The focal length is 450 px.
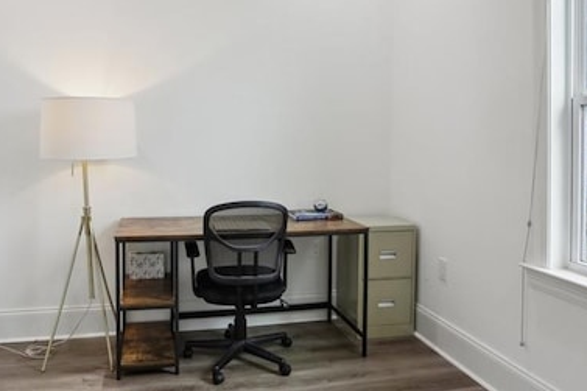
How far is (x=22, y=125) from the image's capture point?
2656mm

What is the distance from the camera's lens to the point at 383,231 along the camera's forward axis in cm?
297

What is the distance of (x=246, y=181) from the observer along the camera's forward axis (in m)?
3.12

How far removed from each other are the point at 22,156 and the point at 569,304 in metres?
3.02

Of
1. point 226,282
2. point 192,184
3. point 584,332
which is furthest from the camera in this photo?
point 192,184

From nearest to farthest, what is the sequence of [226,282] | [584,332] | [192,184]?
[584,332] < [226,282] < [192,184]

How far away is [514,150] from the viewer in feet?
7.57

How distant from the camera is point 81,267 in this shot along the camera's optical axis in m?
2.86

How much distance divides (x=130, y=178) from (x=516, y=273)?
90.1 inches

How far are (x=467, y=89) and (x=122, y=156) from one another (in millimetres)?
1983

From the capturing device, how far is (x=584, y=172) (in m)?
2.12

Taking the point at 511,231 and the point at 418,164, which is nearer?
the point at 511,231

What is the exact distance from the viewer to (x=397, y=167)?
333 cm

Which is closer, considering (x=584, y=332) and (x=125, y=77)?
(x=584, y=332)

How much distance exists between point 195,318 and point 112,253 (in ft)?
2.28

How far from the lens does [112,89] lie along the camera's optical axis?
9.16 feet

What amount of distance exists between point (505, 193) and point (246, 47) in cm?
183

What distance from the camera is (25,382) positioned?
2.37 metres

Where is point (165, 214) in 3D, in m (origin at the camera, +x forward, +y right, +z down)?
(2.98, -0.87, 0.12)

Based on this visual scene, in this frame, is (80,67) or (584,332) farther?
(80,67)

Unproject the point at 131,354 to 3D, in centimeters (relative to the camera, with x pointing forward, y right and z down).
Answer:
(255, -92, 88)

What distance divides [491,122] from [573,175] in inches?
18.9

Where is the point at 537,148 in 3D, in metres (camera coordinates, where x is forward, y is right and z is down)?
(2.17, 1.12, -0.23)
